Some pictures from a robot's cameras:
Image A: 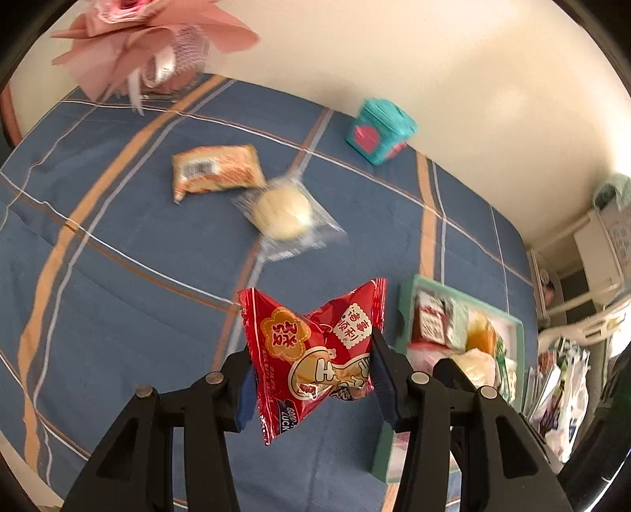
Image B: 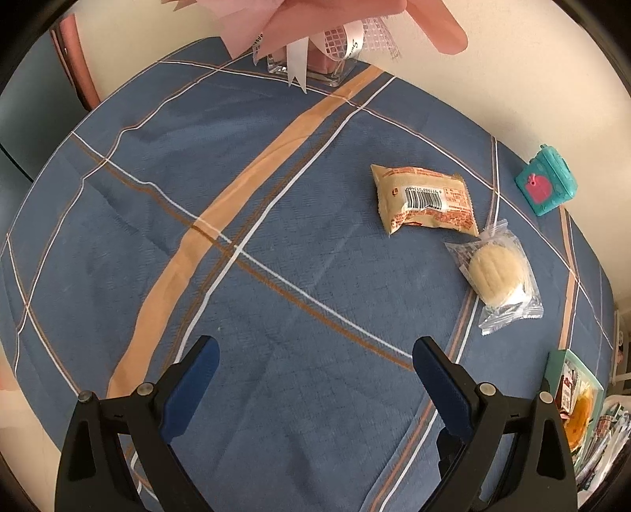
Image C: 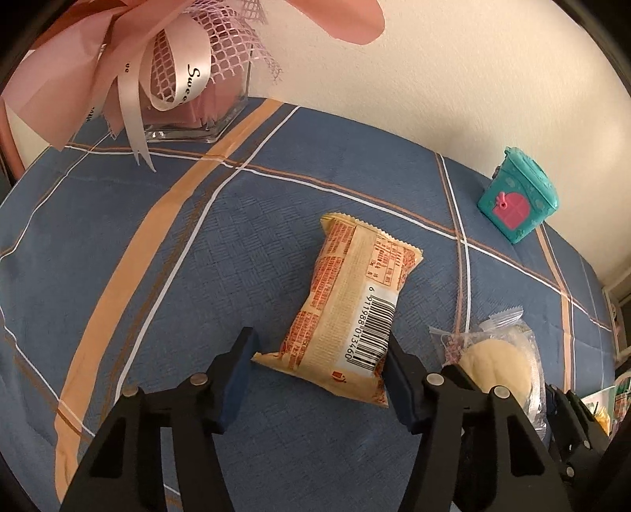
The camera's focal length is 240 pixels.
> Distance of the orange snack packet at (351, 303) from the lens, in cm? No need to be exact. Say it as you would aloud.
ten centimetres
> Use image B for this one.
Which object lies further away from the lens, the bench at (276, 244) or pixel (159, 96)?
pixel (159, 96)
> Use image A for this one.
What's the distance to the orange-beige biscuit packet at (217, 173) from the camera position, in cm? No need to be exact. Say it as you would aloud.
twenty-one centimetres
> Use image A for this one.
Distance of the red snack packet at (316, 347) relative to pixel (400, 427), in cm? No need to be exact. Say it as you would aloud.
four centimetres
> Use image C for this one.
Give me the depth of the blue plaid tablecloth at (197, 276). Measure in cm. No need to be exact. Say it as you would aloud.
thirteen centimetres
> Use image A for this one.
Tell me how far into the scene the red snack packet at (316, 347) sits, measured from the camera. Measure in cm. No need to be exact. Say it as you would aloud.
nine centimetres
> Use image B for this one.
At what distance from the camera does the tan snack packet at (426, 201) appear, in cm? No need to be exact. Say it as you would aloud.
seventeen centimetres
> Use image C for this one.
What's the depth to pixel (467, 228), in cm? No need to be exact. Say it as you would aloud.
nineteen centimetres
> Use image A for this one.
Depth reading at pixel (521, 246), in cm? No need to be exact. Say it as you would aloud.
forty-seven centimetres
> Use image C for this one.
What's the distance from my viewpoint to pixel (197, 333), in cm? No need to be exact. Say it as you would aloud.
eleven centimetres
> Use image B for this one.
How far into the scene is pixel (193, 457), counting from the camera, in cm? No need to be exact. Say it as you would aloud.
twelve centimetres
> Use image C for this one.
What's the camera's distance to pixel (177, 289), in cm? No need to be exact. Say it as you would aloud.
twelve centimetres
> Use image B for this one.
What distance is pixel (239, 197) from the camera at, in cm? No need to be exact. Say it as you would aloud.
eighteen centimetres
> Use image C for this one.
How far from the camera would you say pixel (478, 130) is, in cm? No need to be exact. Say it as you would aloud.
twenty-two centimetres
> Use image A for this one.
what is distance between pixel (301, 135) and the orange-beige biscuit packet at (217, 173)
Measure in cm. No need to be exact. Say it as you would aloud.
sixteen centimetres
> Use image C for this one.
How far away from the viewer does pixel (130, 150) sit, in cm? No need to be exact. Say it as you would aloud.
eighteen centimetres
